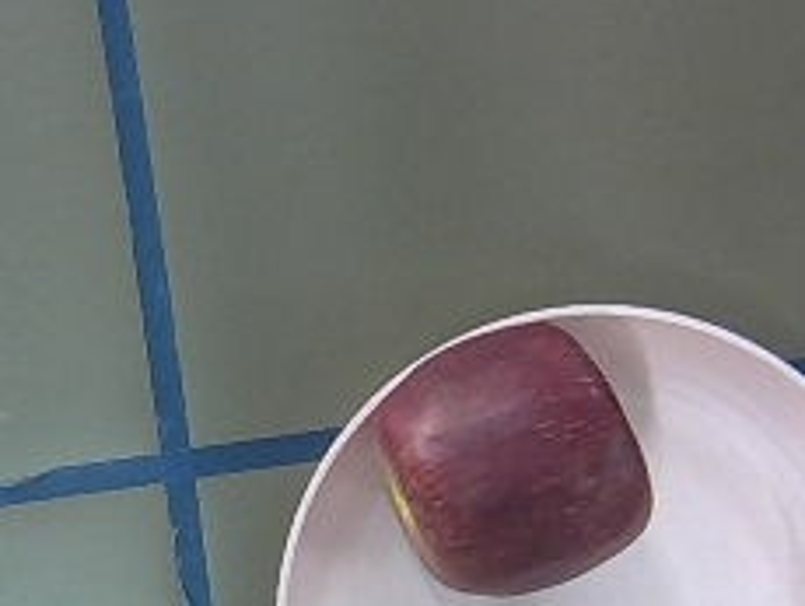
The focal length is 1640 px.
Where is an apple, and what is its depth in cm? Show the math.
Position in the image: (509, 443)
Edges: (452, 347), (568, 578)
Size in the image = √((568 - 452)² + (578 - 347)²) = 258 px
Actual size ≈ 7.3 cm
Depth = focal length × actual size / size in the image = 1640 × 7.3 / 258 = 46.4 cm
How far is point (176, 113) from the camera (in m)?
0.52
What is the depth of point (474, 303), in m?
0.52
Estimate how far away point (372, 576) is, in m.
0.52
